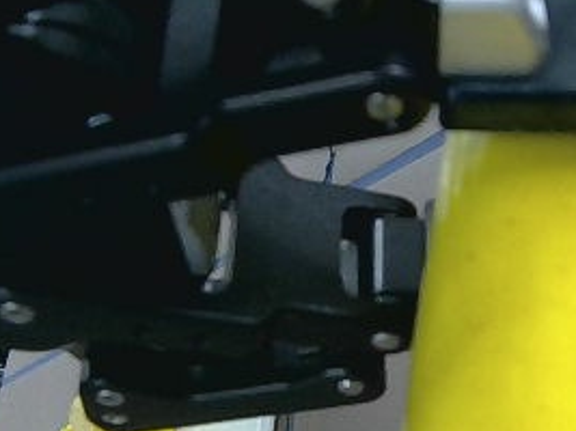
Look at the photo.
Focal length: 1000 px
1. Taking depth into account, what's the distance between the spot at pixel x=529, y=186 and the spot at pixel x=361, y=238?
6 cm
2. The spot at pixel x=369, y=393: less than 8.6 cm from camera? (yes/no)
No
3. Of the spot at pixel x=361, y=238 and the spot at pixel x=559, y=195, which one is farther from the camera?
The spot at pixel x=361, y=238
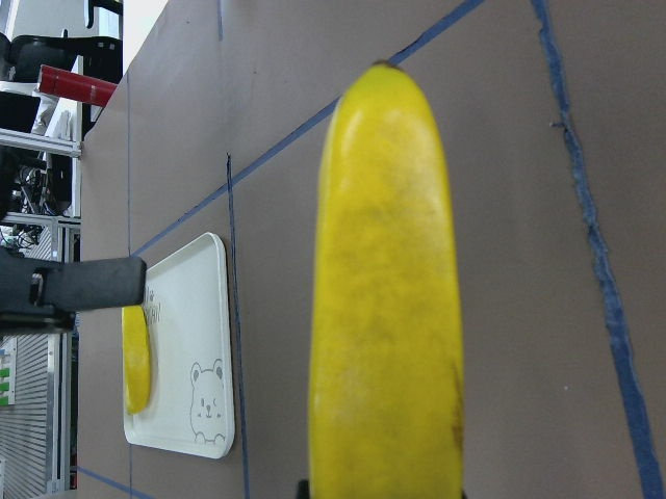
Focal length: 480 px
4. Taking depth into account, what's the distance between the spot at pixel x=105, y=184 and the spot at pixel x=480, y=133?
96 cm
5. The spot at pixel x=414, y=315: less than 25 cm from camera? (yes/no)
Yes
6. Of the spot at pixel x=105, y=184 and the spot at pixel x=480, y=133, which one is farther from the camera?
The spot at pixel x=105, y=184
